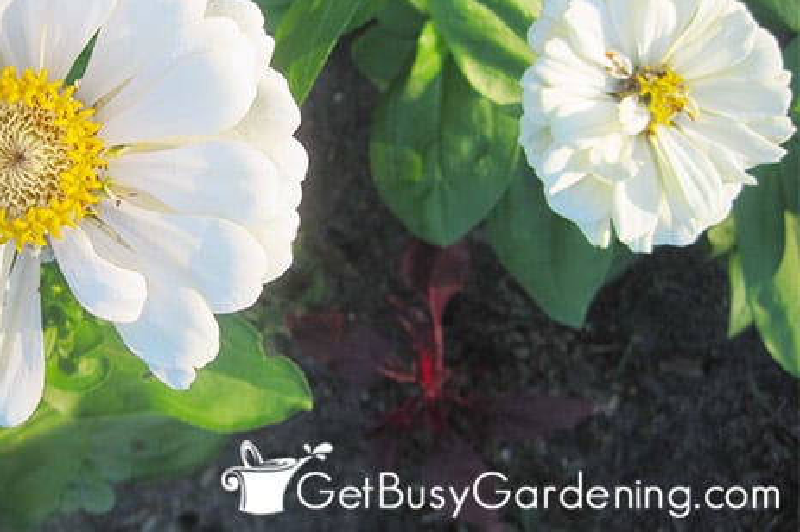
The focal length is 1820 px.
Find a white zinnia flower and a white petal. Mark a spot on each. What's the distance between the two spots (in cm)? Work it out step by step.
White zinnia flower: pixel (33, 145), depth ~ 27.7 cm
White petal: pixel (16, 351), depth ~ 27.9 cm
Gap across the image ~ 3.2 cm
Depth gap = 27.9 - 27.7 = 0.2 cm
Distance = sqrt(gap across the image**2 + depth gap**2) = sqrt(3.2**2 + 0.2**2) = 3.2 cm
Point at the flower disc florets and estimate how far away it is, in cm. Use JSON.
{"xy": [19, 158], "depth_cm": 27.8}
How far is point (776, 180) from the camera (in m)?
0.361
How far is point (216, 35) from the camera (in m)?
0.269
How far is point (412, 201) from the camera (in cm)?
36.5
